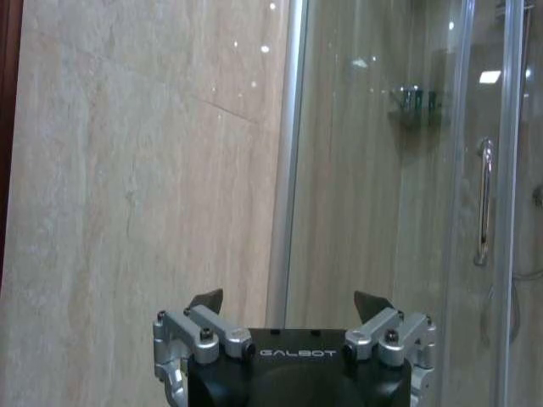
Of the point at (325, 274) and the tiled wall @ (144, 170), the more remote from the camera is the point at (325, 274).
Between the point at (478, 240) and the point at (193, 233), the object deeper in the scene is the point at (193, 233).
In the real scene, the point at (325, 274) and the tiled wall @ (144, 170) are separated by 18.7 in, point to point.
